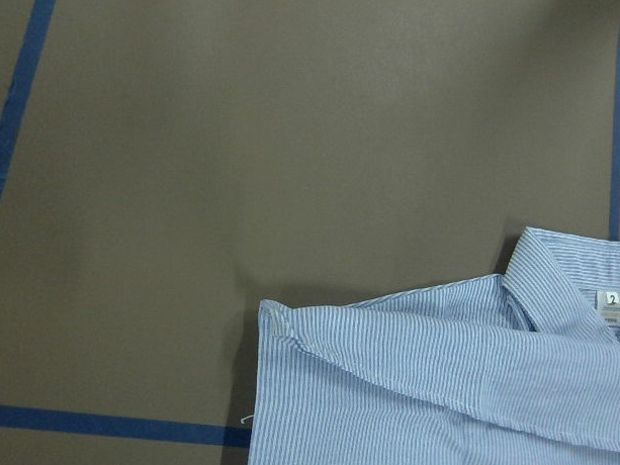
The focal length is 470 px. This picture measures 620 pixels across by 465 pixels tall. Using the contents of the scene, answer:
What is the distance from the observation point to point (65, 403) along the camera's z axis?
232mm

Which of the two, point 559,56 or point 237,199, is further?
point 559,56

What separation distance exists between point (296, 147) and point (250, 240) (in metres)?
0.063

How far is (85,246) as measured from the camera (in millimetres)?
243

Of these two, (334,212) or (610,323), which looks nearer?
(334,212)

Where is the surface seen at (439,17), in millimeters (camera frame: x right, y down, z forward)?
(89, -148, 323)

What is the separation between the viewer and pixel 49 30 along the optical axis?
0.251 meters

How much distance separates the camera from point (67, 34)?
0.253 m

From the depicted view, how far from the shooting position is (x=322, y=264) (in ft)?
0.911

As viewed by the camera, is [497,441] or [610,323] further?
[610,323]

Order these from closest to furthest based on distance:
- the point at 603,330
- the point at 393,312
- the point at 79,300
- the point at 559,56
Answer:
the point at 79,300, the point at 393,312, the point at 603,330, the point at 559,56

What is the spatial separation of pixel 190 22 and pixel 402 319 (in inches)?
8.27

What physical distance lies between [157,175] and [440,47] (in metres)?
0.207

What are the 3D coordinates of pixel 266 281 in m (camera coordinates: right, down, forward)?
(-0.025, 0.028, 0.267)

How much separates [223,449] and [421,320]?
0.128m

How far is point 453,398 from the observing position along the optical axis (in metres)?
0.270

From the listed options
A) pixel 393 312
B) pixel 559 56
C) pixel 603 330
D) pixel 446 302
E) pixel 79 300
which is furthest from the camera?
pixel 559 56

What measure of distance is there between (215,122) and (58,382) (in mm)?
159

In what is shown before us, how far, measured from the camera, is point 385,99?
30.3cm

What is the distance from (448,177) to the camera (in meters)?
0.309

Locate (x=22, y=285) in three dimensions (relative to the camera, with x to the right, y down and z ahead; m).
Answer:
(-0.142, 0.026, 0.233)

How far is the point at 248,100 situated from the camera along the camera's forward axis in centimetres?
27.8

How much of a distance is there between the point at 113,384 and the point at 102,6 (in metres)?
0.205
